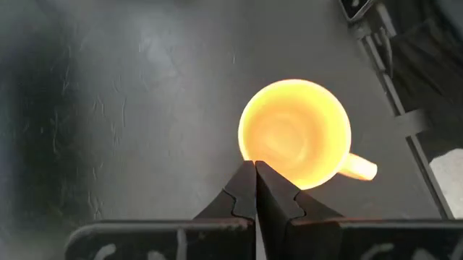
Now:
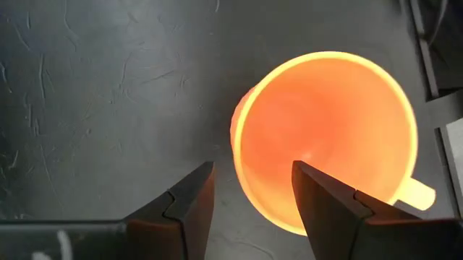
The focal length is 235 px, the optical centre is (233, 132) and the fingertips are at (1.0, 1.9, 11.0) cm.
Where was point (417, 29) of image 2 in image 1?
[379, 67]
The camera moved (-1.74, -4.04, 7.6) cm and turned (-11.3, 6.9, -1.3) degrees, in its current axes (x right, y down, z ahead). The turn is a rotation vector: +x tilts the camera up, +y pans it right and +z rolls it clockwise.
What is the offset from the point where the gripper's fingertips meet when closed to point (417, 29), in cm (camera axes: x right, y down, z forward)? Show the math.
In image 1: (379, 67)
Lens distortion: small
With the camera's turn undone = (379, 67) rotated by (11.3, -6.9, 1.3) degrees = (353, 23)
Shift in x = 353 - 417 = -64 px
Pixels from centre = 353 - 233 = 120 px
Depth = (focal length * move right - pixels from centre * move ahead) / shift = (235 * (-1.74) - 120 * 7.6) / (-64) = (-408.9 - 912) / (-64) = -1320.9 / (-64) = 20.6 cm
Right of the camera ~ 16.3 cm
Down from the camera ~ -9.2 cm
Offset = (right, down, depth) - fingertips = (16.3, -9.2, 20.6) - (1.0, 1.9, 11.0) = (15.3, -11.1, 9.6) cm
Between the fingers? no
